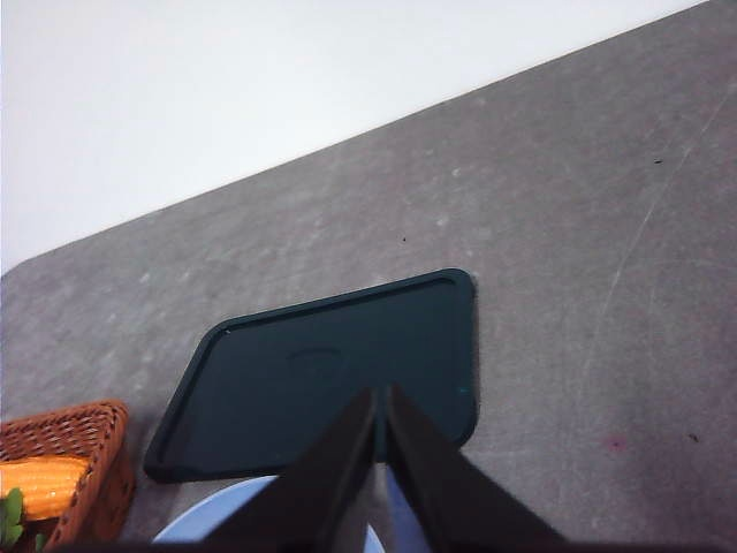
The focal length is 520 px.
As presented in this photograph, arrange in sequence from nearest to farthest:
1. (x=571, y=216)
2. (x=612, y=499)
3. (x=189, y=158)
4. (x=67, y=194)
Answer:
(x=612, y=499), (x=571, y=216), (x=189, y=158), (x=67, y=194)

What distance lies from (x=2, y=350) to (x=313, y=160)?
1.600ft

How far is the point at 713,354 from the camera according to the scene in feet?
0.961

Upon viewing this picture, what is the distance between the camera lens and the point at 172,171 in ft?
2.646

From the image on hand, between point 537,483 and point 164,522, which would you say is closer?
point 537,483

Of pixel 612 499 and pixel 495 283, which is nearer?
pixel 612 499

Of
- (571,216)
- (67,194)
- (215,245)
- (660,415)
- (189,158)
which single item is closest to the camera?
(660,415)

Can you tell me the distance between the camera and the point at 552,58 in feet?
2.169

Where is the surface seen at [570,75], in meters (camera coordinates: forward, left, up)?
(0.608, -0.223, 0.232)

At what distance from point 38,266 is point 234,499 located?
0.770 meters

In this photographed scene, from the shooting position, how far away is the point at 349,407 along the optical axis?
10.7 cm

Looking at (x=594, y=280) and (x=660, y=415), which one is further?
(x=594, y=280)

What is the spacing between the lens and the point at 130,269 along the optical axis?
0.721m

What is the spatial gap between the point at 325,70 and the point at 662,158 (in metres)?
0.436

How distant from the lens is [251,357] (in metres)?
0.451

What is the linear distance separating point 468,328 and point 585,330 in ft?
0.253

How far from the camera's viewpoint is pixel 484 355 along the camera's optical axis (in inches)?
14.09

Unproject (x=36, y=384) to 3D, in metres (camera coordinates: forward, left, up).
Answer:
(0.591, 0.387, -0.123)

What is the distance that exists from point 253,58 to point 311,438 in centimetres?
53.0

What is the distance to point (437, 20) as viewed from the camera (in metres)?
0.643

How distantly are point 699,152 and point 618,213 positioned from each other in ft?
0.287

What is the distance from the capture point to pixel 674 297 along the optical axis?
330 mm

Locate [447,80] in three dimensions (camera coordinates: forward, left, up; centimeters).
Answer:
(68.8, -9.1, 25.7)
